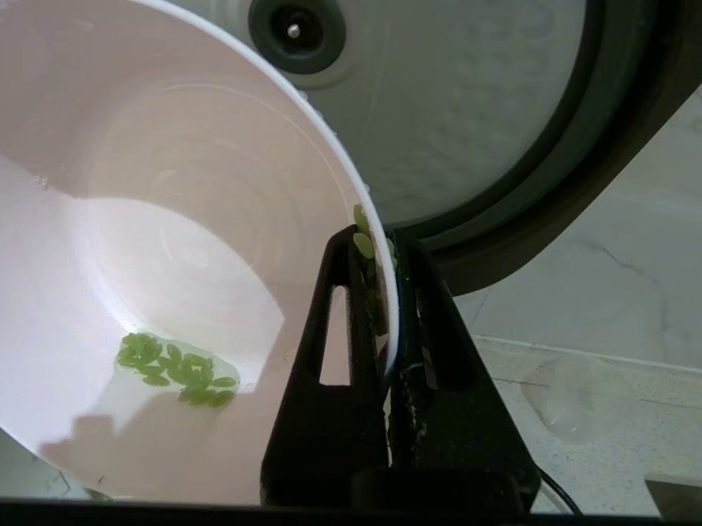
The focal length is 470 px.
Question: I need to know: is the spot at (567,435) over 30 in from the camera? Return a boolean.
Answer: False

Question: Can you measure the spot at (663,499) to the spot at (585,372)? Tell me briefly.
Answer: About 4.8 in.

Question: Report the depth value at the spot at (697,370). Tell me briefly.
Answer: It's about 18.7 in away.

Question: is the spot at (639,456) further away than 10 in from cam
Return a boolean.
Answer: True

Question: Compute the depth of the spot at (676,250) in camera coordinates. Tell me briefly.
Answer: Close to 16.0 in.

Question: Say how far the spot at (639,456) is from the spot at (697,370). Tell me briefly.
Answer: My estimate is 4.1 in.

